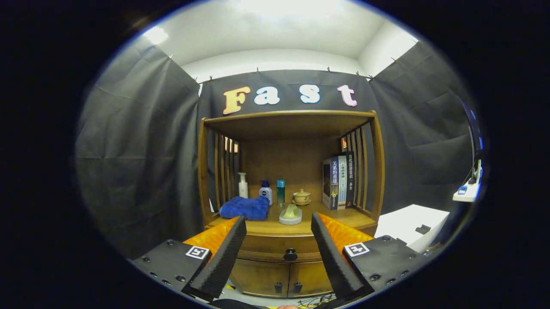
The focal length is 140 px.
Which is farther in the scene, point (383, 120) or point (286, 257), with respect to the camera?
point (383, 120)

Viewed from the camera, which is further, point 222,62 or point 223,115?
point 222,62

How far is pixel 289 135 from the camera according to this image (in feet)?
2.226

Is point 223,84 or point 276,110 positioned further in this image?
point 223,84

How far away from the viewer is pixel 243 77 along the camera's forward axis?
1432 mm

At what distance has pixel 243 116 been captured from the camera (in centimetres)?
41.5

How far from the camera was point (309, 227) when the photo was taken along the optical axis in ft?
1.319

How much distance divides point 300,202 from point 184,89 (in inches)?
65.30

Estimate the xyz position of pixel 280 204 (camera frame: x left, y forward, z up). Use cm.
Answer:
(-1.1, 66.9, -25.5)

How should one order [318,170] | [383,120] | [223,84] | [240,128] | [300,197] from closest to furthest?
[240,128]
[300,197]
[318,170]
[383,120]
[223,84]

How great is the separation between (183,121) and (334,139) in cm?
131.2

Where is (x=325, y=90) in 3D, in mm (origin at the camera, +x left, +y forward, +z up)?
(-523, 1312, 886)

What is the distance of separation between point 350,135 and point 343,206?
0.375 metres

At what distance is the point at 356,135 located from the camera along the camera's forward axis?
21.14 inches

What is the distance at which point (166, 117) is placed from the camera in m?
0.863

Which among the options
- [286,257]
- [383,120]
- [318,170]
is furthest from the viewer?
[383,120]

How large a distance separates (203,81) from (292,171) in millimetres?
1854

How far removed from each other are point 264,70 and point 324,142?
1.574 metres

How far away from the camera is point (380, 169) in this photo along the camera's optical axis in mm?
360

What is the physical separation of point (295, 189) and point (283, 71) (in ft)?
5.272

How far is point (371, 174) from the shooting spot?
102.2 centimetres

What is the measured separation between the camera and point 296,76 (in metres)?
1.378

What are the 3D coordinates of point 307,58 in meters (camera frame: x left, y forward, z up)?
(-0.442, 1.563, 1.783)
